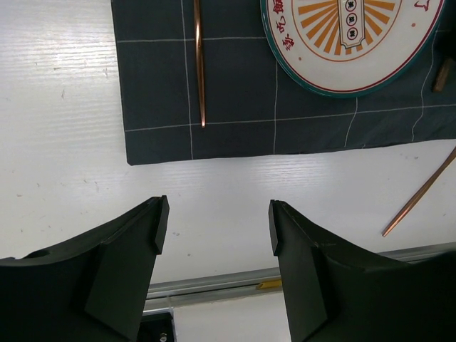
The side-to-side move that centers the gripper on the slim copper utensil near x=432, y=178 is 30.9 centimetres to the right.
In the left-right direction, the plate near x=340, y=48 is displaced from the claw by 12.9 centimetres to the right.
